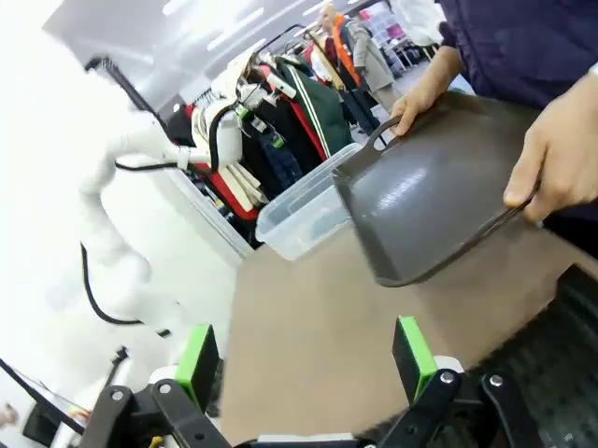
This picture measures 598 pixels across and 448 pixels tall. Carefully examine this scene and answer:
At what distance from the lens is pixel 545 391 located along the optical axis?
0.713 feet

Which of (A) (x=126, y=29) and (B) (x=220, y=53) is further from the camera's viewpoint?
(B) (x=220, y=53)

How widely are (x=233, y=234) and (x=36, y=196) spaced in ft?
4.671

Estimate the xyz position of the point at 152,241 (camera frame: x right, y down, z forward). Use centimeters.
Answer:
(-88.6, 6.2, 190.7)

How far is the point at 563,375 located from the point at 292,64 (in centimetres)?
186.2

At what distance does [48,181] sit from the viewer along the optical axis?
5.607 ft

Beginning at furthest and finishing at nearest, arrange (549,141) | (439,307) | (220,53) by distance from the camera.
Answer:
(220,53) > (439,307) > (549,141)

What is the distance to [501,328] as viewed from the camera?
318 millimetres

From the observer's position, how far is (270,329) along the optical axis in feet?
2.093

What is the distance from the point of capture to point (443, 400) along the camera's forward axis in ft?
0.274

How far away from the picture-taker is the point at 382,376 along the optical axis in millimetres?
384

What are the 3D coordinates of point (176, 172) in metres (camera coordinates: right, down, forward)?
(-0.825, -0.394, 2.132)

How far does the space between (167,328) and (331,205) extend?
596 mm

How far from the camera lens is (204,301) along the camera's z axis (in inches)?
82.05

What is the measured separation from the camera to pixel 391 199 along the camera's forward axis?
48.2cm

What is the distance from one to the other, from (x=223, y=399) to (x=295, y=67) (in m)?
1.702

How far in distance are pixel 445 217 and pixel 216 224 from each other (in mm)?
1966

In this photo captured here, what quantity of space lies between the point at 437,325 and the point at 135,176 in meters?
1.841

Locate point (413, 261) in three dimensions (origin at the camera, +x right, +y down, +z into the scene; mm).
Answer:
(122, 33, 347)

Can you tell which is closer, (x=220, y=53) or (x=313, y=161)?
(x=313, y=161)

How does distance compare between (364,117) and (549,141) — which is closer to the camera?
(549,141)

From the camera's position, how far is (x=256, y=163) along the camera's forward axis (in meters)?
1.961

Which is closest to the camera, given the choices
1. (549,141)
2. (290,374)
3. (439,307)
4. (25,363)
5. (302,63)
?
(549,141)
